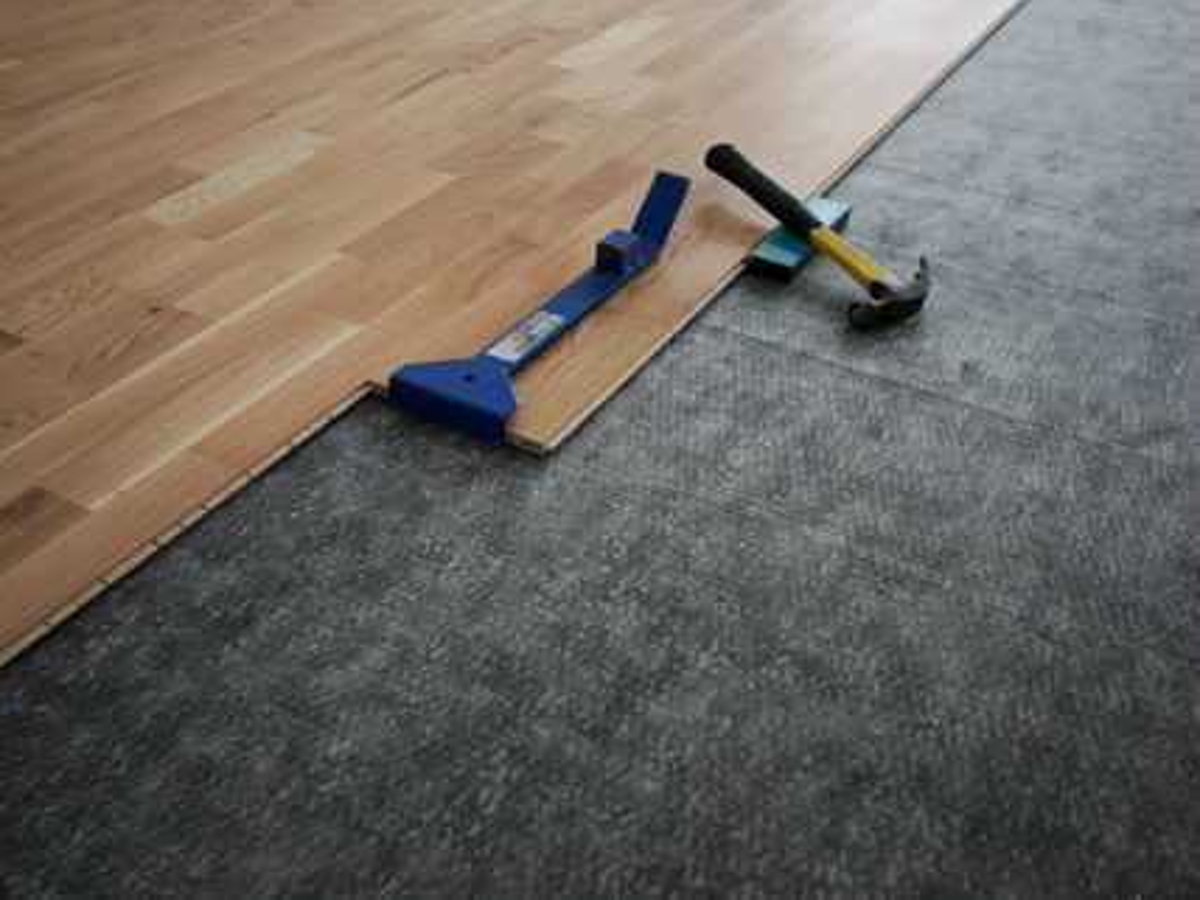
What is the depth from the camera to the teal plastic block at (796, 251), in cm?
164.6
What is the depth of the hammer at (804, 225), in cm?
156.2
